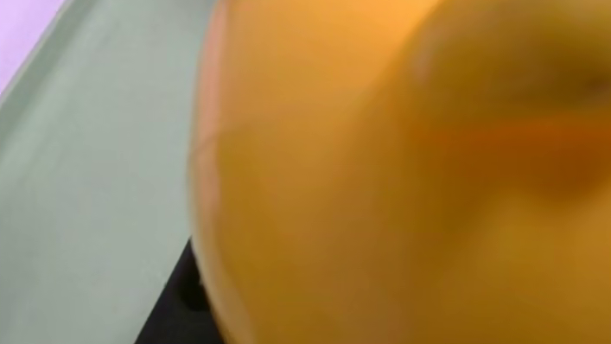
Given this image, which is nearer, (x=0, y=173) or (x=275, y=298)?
(x=275, y=298)

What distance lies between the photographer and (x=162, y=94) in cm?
22.9

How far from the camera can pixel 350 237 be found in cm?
6.7

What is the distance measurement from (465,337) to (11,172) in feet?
0.638

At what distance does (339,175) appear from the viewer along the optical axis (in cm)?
6.7

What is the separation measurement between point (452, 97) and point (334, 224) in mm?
20

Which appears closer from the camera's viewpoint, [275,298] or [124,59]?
[275,298]

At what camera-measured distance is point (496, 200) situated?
0.213 ft

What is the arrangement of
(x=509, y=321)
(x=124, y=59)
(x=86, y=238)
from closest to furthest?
1. (x=509, y=321)
2. (x=86, y=238)
3. (x=124, y=59)

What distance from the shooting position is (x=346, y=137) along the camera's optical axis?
6.8cm

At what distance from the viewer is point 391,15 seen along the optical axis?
70mm

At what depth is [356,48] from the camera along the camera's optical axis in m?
0.069

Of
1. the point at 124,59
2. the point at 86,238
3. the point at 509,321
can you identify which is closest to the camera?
the point at 509,321

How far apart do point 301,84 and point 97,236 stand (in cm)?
15.0

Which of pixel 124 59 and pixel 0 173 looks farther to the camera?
pixel 124 59

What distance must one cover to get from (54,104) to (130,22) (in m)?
0.051

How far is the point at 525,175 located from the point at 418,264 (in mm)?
17

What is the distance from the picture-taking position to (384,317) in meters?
0.065

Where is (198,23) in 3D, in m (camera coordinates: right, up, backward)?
(-0.048, 0.066, -0.250)

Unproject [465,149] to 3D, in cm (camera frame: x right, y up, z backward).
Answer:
(1.9, 0.3, -6.6)

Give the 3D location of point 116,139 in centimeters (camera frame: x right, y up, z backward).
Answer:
(-7.3, 1.3, -21.8)

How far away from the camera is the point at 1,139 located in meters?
0.216
